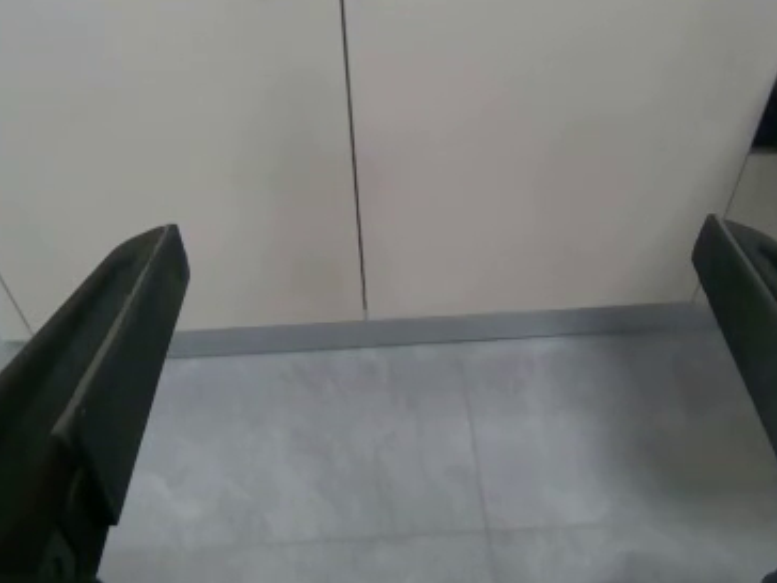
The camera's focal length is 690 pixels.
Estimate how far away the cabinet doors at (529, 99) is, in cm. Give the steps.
Real size ≈ 41.5 cm
Edges: (351, 99), (763, 99)
Apparent size = 763 - 351 = 412 px
Distance from the camera = focal length * real size / apparent size = 690 * 41.5 / 412 = 69.5 cm
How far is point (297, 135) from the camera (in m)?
0.69
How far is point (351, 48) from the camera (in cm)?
62.7
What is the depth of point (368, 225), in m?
0.78
